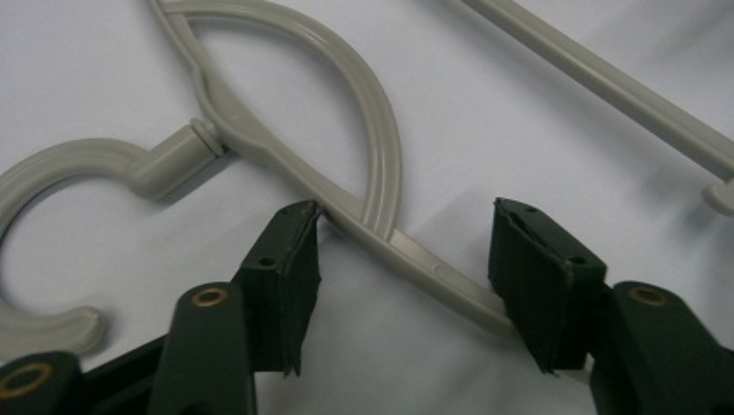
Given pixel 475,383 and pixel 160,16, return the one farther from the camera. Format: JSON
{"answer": "pixel 160,16"}
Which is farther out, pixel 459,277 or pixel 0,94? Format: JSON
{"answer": "pixel 0,94"}
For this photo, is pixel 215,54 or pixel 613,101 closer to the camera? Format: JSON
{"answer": "pixel 613,101"}
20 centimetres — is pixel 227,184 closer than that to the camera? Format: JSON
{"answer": true}
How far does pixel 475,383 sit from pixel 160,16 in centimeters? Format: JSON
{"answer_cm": 17.8}
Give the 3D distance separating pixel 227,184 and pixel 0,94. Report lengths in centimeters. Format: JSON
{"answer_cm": 10.0}
